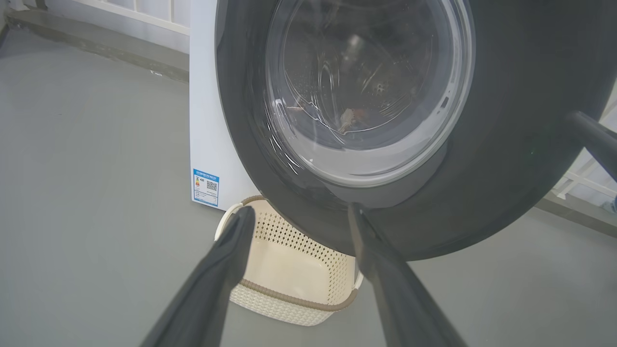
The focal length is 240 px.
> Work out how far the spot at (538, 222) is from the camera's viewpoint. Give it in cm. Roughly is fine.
The spot at (538, 222) sits about 111 cm away.
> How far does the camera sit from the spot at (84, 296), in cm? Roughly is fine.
That's 39 cm.
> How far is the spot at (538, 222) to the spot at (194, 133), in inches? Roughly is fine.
My estimate is 60 in.
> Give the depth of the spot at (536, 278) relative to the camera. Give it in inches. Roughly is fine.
It's 31 in away.
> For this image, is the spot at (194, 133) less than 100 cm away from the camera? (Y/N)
Y.
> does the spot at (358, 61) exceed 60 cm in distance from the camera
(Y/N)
N.
